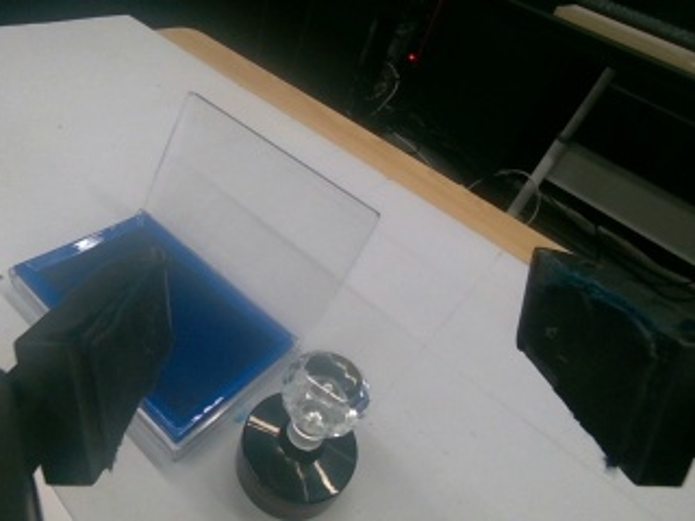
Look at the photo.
the faceted crystal ball seen at column 326, row 385 grip opening - 32 mm
the faceted crystal ball seen at column 326, row 385 observed depth - 175 mm
